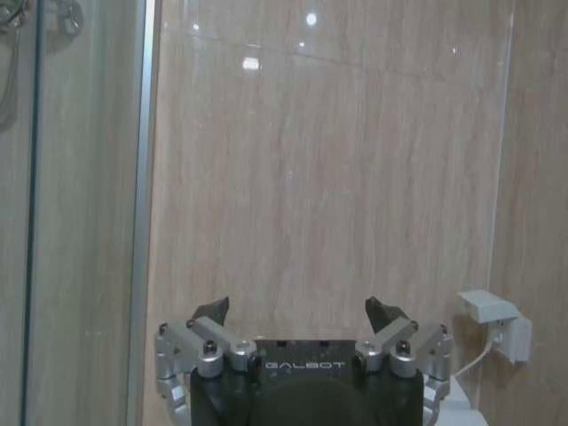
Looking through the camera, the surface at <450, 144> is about 88 centimetres away.
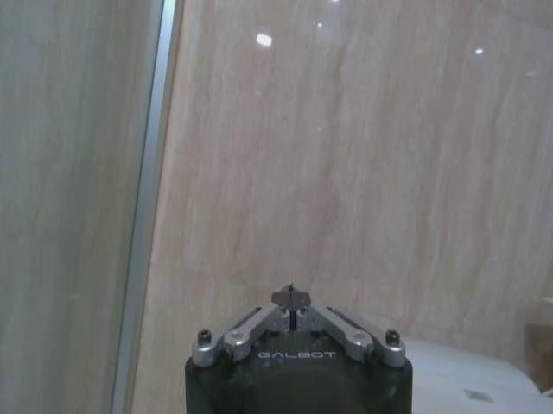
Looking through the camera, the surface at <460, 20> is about 64 centimetres away.
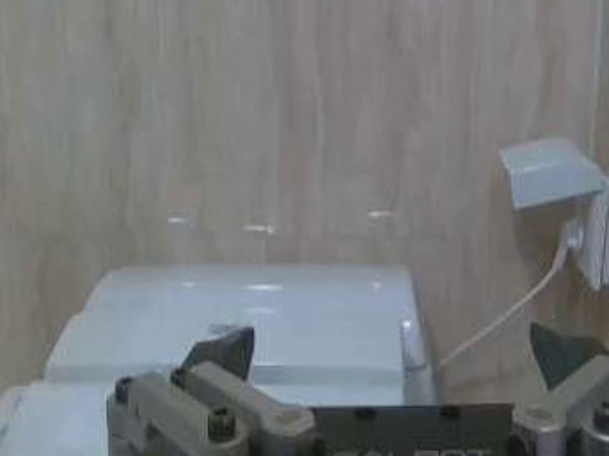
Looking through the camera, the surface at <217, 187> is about 85 centimetres away.
